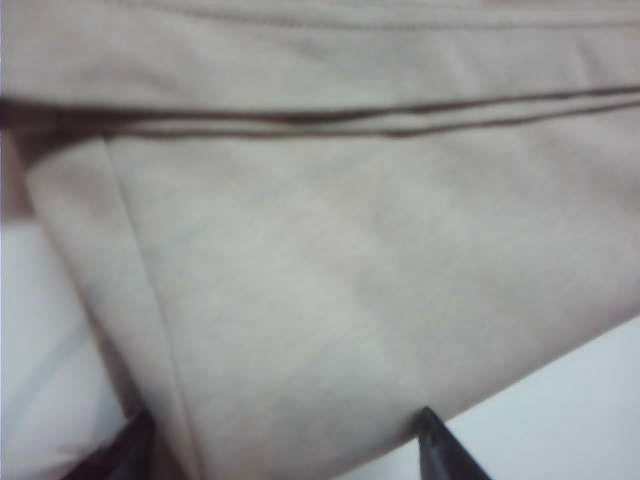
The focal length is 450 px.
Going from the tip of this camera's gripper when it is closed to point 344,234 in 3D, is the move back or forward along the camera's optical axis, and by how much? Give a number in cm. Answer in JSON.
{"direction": "forward", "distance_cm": 2.1}

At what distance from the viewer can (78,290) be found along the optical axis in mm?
102

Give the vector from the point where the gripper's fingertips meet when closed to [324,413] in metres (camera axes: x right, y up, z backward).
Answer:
(0.008, -0.001, -0.008)

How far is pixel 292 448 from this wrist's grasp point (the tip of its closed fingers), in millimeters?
9

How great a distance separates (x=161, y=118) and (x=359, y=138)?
50mm

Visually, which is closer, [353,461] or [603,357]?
[353,461]

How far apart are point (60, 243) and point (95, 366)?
0.03 m

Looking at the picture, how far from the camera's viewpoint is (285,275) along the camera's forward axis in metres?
0.11

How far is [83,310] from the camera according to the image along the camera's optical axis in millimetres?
103

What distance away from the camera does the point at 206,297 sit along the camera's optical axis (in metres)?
0.10

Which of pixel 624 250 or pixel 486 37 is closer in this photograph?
pixel 486 37

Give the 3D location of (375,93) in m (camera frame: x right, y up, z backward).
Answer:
(0.012, 0.037, -0.114)

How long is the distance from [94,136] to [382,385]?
8.4 cm

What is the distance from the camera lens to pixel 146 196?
9.5 cm

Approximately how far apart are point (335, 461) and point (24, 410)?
6.9cm

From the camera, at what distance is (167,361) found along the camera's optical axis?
0.09 m

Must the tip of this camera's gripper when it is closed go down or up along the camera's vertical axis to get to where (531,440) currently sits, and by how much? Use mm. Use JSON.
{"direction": "down", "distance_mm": 22}

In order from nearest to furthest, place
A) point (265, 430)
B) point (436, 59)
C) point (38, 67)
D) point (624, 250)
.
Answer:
point (38, 67) → point (265, 430) → point (436, 59) → point (624, 250)

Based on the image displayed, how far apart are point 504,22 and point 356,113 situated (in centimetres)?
5.2

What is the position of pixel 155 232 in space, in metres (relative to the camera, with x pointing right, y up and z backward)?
(-0.036, 0.002, -0.096)

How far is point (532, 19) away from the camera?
0.429 feet

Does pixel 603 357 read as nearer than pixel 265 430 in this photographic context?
No

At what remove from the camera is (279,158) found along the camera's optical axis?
109 millimetres

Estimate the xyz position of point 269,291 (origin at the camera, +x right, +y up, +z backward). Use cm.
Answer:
(-1.4, -1.2, -10.4)

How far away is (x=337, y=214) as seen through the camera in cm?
11.6

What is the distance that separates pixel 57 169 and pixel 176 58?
32 mm

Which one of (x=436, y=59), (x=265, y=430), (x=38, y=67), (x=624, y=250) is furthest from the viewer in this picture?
(x=624, y=250)
